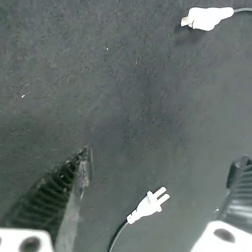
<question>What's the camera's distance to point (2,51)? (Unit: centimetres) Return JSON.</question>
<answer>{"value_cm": 14.1}</answer>
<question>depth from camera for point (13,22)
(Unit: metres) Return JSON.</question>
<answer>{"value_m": 0.138}</answer>
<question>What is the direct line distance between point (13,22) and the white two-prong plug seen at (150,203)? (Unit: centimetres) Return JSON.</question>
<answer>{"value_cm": 22.4}</answer>
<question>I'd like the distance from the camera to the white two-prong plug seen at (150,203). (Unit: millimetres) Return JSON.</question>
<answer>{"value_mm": 276}</answer>
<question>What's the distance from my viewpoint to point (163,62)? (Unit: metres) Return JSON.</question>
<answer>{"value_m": 0.209}</answer>
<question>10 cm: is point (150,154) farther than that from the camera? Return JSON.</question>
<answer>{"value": true}</answer>
